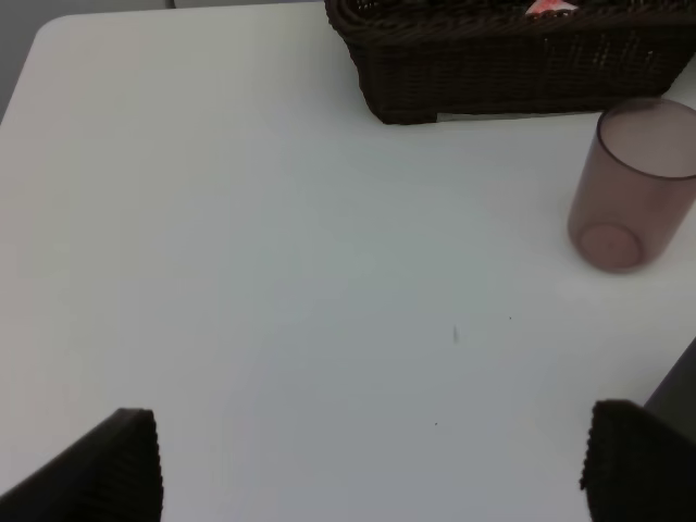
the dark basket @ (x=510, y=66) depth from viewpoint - 51 centimetres
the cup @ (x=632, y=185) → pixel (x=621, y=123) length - 5 centimetres
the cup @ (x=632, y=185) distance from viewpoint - 39 centimetres
